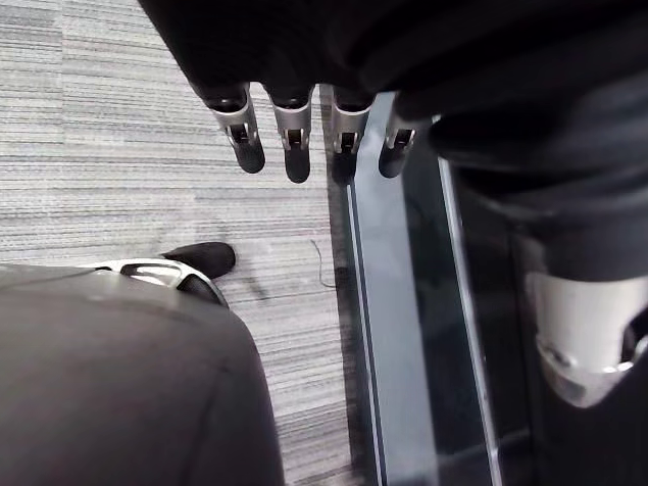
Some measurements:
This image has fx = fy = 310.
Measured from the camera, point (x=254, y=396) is 14.7 centimeters away.
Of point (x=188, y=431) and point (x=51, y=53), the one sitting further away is point (x=51, y=53).
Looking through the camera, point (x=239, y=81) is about 8.6 centimeters away.
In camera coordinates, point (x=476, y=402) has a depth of 54.4 centimeters.
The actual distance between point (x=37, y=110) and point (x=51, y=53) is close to 10.8 centimeters.
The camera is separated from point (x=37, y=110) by 53.6 centimeters.
